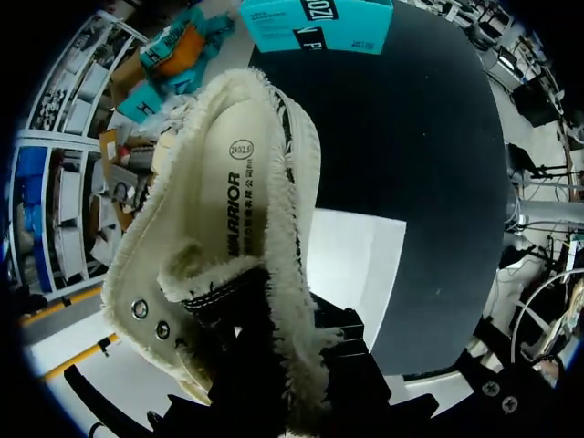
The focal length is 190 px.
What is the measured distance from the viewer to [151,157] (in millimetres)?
1056

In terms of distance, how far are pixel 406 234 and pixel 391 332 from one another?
0.218 meters

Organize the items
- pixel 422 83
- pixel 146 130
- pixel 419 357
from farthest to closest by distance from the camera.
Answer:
pixel 146 130 > pixel 419 357 > pixel 422 83

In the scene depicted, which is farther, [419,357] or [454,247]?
[419,357]

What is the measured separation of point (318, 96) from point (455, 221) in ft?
1.236

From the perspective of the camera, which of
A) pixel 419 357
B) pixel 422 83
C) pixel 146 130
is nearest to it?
pixel 422 83

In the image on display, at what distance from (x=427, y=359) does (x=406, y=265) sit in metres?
0.309

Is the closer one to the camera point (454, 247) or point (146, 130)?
point (454, 247)

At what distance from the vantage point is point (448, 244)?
30.4 cm

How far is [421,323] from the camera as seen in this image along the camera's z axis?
32.6cm

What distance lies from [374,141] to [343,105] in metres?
0.094

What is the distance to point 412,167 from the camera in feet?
1.003

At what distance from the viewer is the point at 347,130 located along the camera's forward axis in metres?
0.320

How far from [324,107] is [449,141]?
274mm

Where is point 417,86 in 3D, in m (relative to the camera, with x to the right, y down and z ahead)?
(0.263, -0.304, 0.279)

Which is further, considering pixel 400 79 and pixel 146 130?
pixel 146 130

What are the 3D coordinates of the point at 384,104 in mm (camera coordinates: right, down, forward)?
(172, -238, 301)

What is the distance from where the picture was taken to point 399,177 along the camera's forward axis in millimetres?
313

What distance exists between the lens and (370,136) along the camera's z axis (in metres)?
0.314

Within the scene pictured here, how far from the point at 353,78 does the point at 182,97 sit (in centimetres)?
133.9

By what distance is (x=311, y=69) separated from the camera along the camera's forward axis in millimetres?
315

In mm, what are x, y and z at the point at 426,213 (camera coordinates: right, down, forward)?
(245, -20, 309)

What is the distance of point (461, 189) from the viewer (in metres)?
0.288
